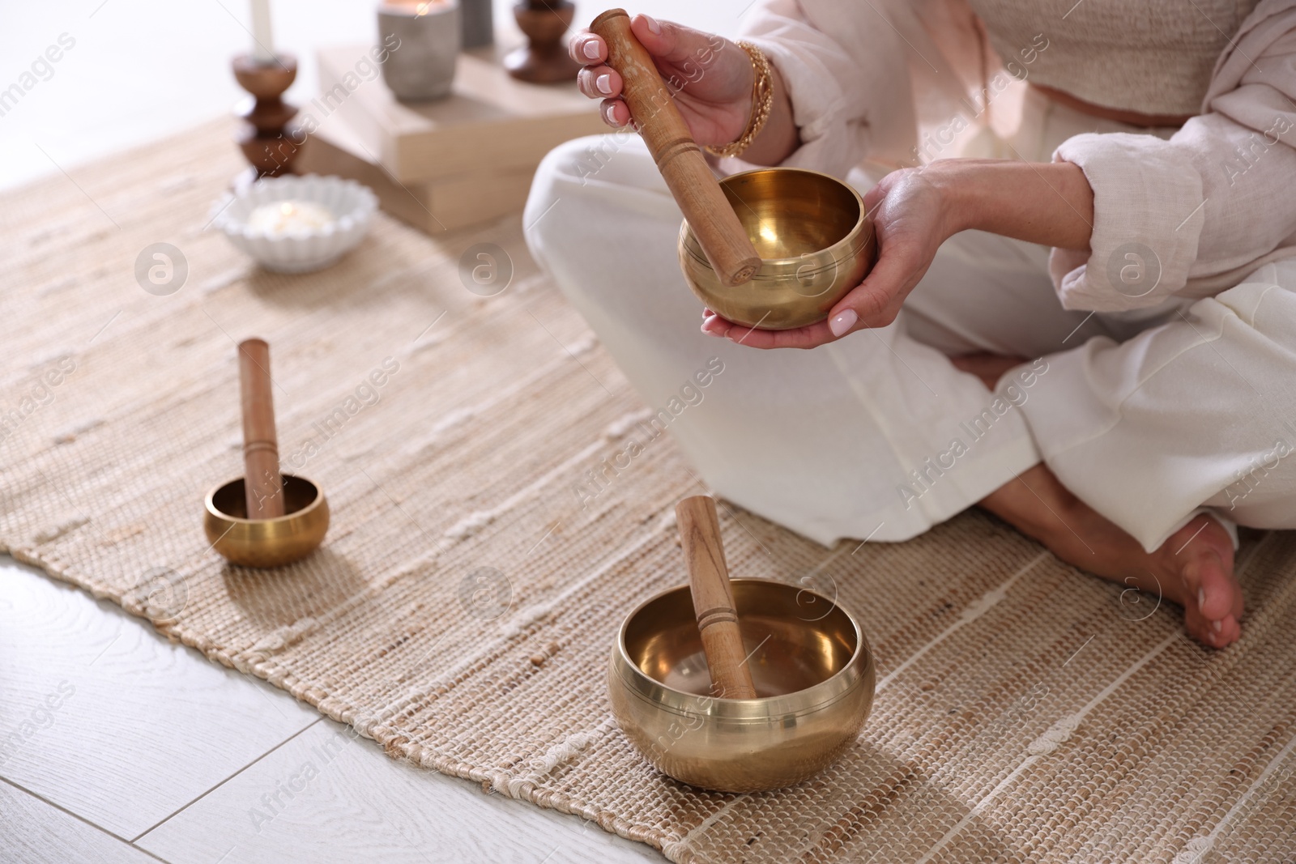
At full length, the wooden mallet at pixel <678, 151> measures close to 6 inches.
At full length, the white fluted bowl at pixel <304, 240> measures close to 5 inches.
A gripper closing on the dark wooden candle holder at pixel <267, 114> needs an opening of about 2 inches.
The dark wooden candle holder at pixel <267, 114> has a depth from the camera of 65 inches.
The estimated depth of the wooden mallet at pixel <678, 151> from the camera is 39 inches.
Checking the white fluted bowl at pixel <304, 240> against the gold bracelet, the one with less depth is the gold bracelet.
